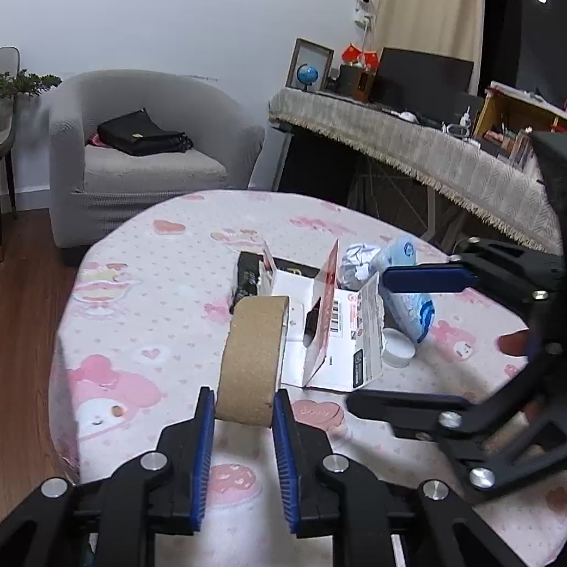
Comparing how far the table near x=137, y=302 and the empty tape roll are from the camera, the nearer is the empty tape roll.
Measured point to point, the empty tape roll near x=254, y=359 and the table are 0.116 meters apart.
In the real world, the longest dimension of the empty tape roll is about 0.052 meters.
